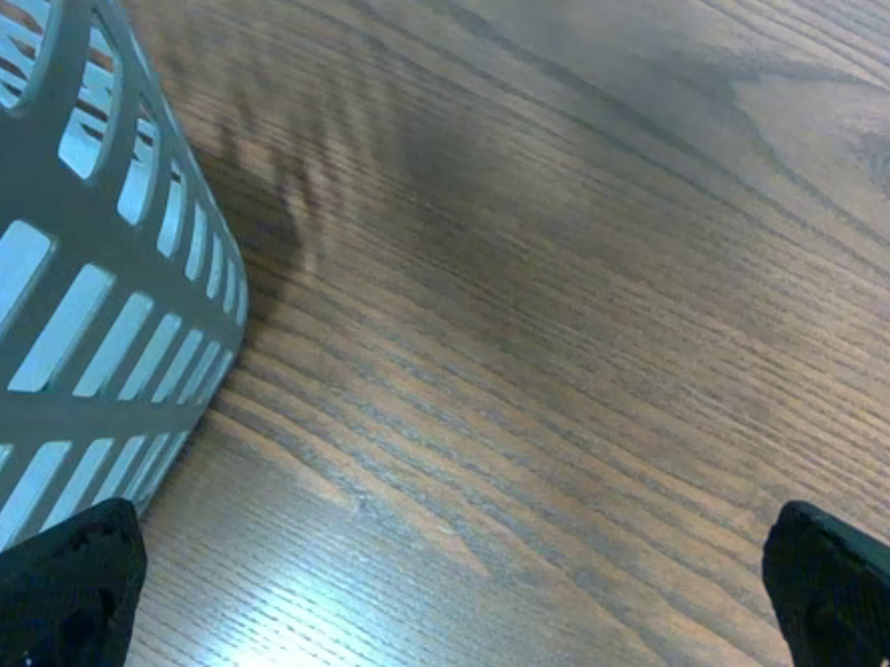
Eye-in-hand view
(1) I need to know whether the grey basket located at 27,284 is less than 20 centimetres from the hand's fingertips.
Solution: yes
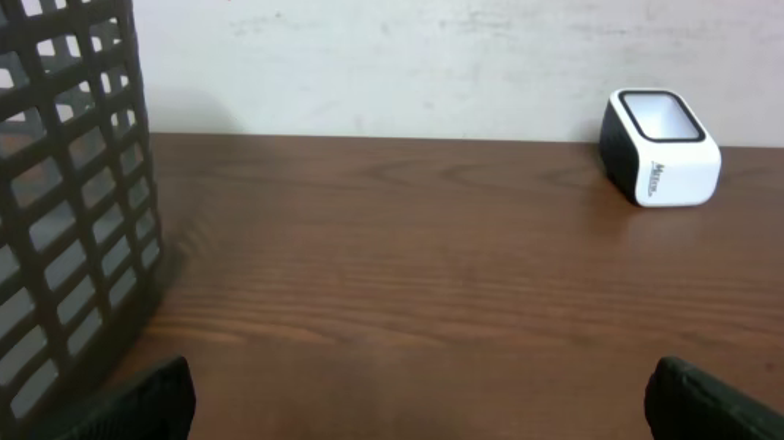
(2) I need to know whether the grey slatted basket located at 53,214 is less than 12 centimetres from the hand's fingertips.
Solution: no
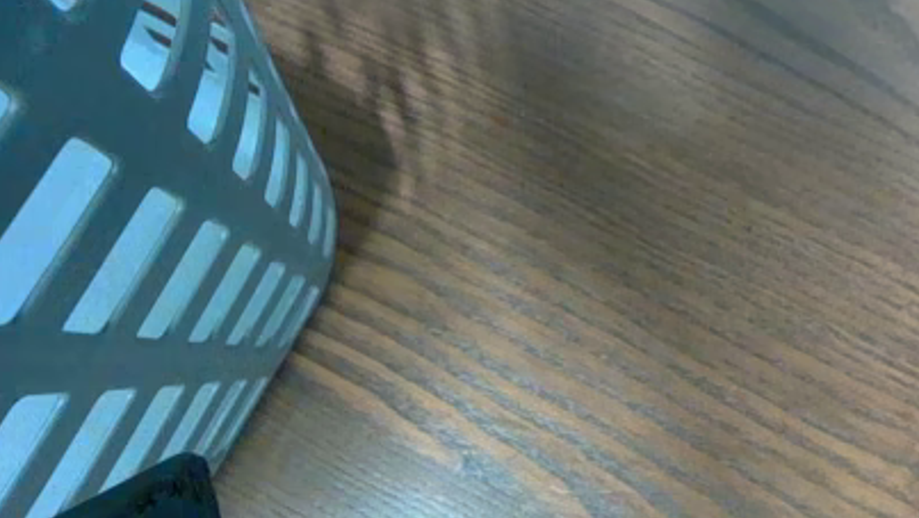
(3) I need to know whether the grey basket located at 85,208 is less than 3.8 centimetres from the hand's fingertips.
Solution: no
